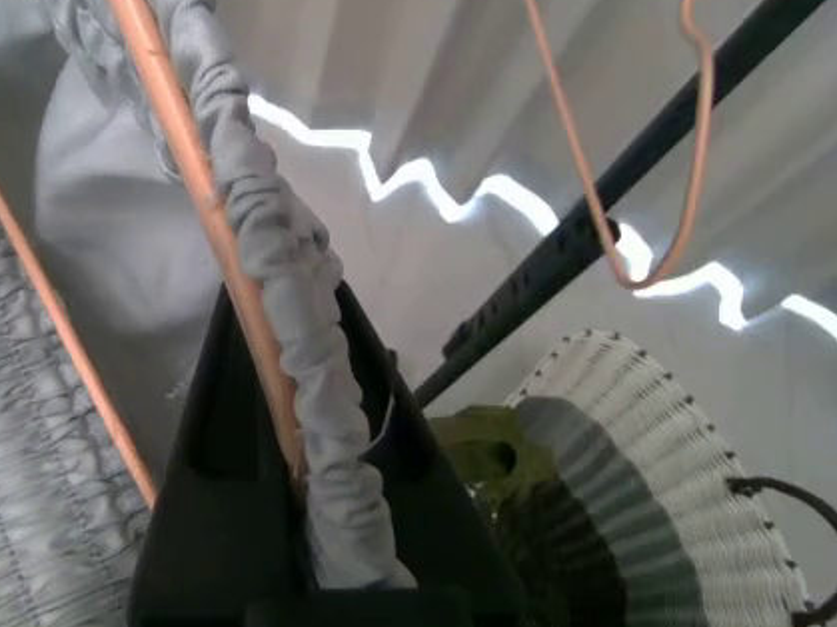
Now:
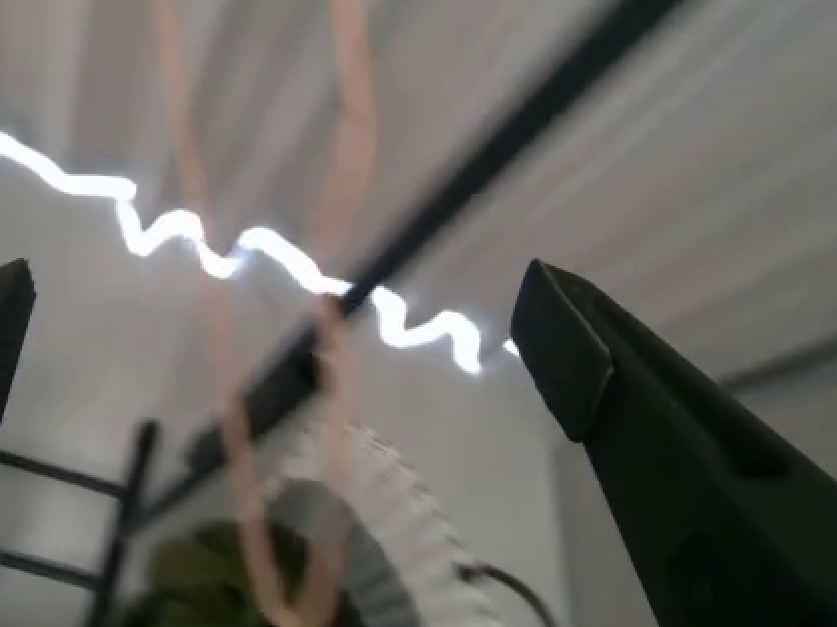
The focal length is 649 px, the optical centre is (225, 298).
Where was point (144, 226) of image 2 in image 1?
[385, 175]
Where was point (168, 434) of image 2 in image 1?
[413, 358]
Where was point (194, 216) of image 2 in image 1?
[430, 165]
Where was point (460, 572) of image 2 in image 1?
[733, 483]
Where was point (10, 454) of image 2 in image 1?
hidden
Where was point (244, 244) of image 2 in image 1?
[482, 191]
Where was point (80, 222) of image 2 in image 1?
[323, 172]
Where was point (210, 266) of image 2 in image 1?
[446, 213]
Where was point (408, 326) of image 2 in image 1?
[661, 277]
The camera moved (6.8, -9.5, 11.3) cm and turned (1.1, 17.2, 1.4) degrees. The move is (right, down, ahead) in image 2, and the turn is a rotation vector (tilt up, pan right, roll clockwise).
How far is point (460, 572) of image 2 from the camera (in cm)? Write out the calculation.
Match in image 1: (733, 483)
Lens distortion: too large to triangulate
Depth ~ 69.4 cm
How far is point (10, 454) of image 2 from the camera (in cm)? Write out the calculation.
Match in image 1: hidden, so can't triangulate
Depth ~ 104.1 cm
